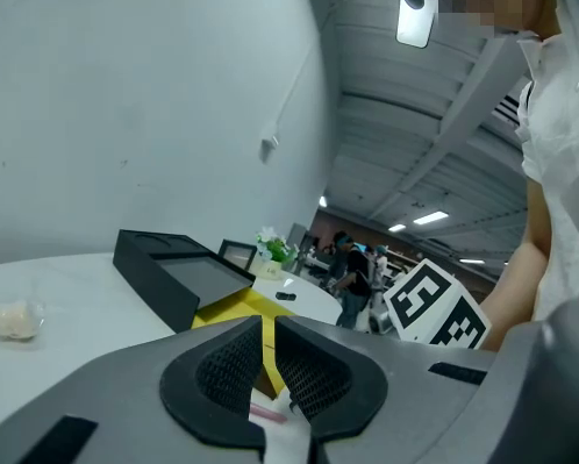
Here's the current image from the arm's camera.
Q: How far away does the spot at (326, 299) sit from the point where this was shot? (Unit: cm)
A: About 74.0 cm.
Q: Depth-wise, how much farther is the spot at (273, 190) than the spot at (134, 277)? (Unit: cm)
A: 80.4 cm more distance.
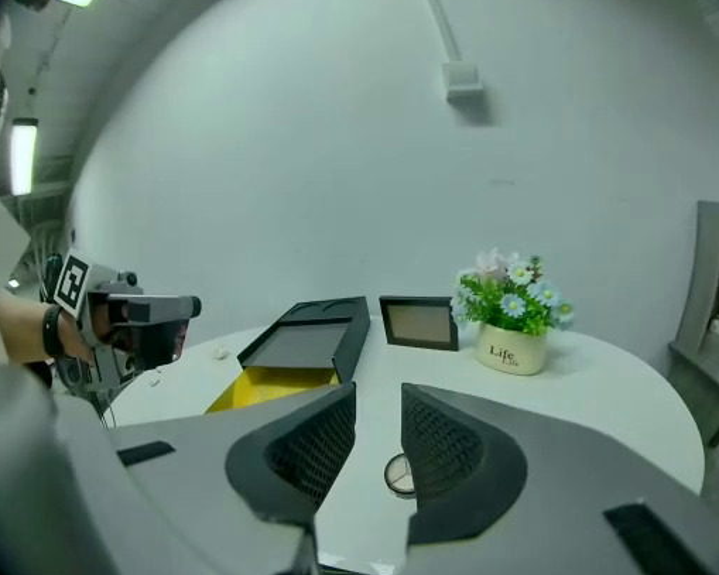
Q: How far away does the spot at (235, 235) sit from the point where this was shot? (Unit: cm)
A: About 66.9 cm.
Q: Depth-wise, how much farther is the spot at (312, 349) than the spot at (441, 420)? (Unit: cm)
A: 31.0 cm more distance.
